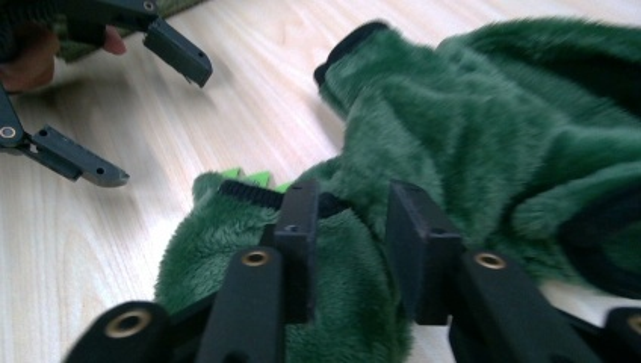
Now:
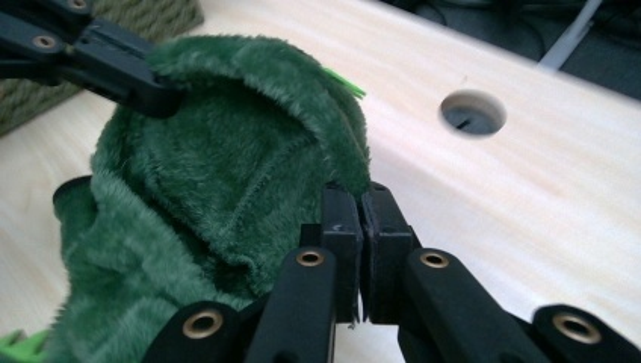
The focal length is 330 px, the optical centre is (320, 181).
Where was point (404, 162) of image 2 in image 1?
out of view
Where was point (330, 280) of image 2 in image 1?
on the gripper
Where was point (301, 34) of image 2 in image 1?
out of view
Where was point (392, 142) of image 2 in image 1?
out of view
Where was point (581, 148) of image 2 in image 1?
out of view
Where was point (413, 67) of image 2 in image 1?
out of view
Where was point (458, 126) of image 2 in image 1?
out of view
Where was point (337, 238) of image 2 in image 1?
on the gripper
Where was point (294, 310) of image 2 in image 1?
on the gripper
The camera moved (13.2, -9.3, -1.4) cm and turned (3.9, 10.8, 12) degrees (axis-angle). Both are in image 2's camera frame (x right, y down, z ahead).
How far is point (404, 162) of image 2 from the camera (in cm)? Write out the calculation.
In image 1: out of view, so can't triangulate
Estimated depth ≈ 24.2 cm
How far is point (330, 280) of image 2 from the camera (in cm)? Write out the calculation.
In image 1: it moves with the camera, so can't triangulate
Estimated depth ≈ 6.2 cm
